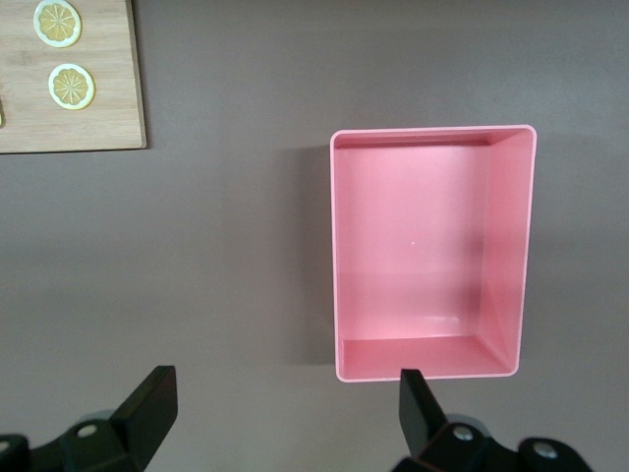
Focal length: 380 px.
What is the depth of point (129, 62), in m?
0.50
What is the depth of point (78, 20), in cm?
49.2
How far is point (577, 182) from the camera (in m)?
0.55
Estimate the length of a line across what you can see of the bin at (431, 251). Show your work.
Physical size ~ 25.8 cm
Edge pixels: (333, 256), (527, 251)
Size in the image = sqrt((527 - 333)**2 + (256 - 251)**2) = 194 px
